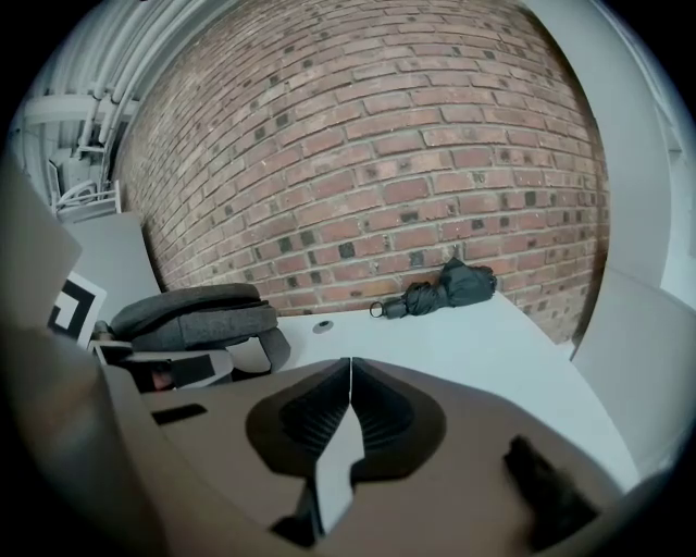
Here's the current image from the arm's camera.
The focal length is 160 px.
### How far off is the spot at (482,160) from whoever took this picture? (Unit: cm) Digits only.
28.6

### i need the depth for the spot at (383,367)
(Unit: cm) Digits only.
9.1

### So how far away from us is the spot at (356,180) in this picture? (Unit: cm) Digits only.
36.5

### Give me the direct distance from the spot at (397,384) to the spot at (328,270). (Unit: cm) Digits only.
41.1

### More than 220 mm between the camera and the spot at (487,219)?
Yes.

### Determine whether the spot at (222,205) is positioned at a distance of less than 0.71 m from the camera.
Yes.

